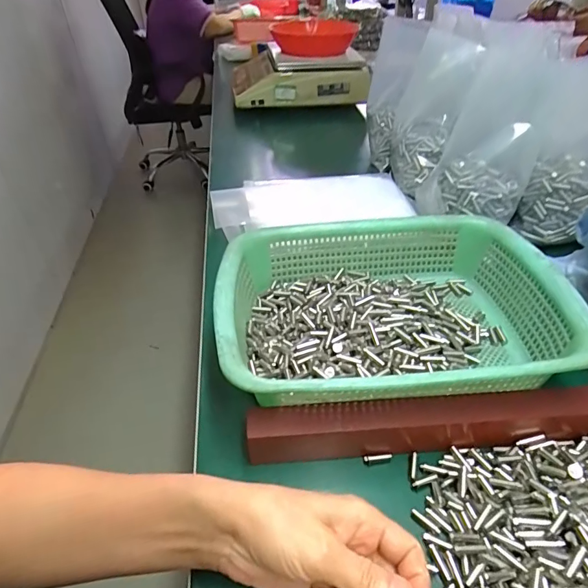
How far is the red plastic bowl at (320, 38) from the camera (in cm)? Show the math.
Edge pixels: (270, 31), (358, 31)
True size: about 22.1 cm
Size in pixels = 358 - 270 = 88 px
Focal length: about 420 px
Distance = focal length * true size / size in pixels = 420 * 22.1 / 88 = 105.5 cm
